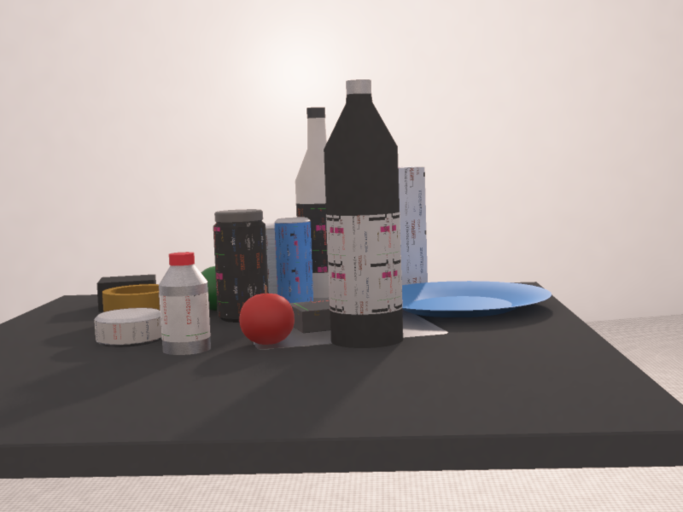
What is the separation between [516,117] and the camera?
5.111m

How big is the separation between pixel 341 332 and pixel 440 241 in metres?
4.093

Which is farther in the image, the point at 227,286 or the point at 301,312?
the point at 227,286

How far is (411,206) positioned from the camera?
1.382 meters

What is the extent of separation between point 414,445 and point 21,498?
2.472 meters

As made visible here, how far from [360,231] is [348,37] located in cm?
401.6

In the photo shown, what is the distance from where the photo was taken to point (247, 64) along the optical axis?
475.2 centimetres

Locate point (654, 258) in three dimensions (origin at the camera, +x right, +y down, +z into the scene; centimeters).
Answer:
(191.3, 1.3, 539.6)

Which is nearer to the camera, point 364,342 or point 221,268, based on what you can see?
point 364,342

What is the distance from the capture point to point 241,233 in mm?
1199

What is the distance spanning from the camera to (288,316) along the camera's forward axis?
3.452ft

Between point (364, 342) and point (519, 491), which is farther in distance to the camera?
point (519, 491)

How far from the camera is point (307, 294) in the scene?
1.299 metres

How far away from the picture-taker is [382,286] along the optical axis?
102.5cm

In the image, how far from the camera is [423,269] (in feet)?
4.590

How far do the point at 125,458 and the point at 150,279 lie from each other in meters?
0.668

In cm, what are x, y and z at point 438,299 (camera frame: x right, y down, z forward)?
(14.5, 6.6, 132.0)
